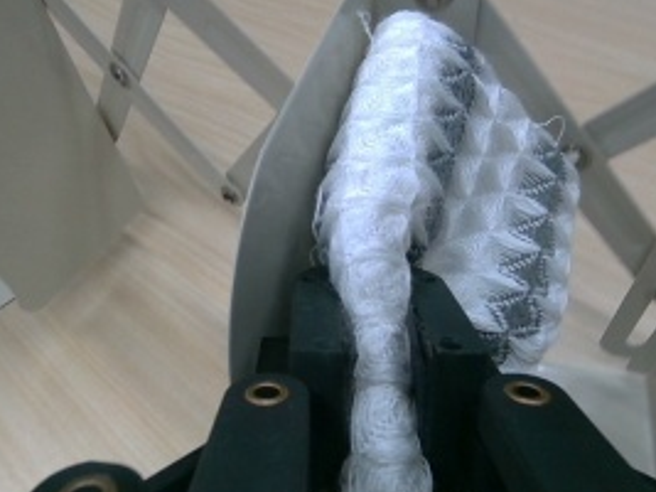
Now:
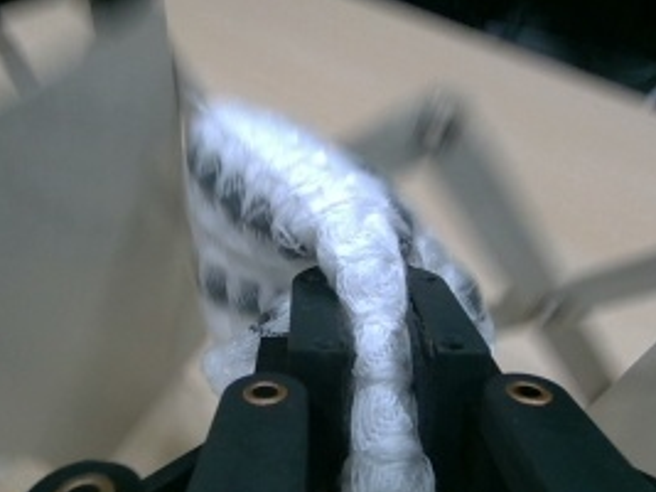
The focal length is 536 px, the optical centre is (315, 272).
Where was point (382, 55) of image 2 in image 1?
out of view
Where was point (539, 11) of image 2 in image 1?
out of view
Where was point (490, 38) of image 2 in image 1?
out of view
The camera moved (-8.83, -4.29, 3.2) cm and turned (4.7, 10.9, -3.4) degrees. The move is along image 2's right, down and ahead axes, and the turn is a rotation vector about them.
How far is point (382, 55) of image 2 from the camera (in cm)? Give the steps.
In image 1: out of view, so can't triangulate
Estimated depth ≈ 43.4 cm
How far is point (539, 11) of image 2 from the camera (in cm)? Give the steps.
In image 1: out of view, so can't triangulate
Estimated depth ≈ 193.9 cm
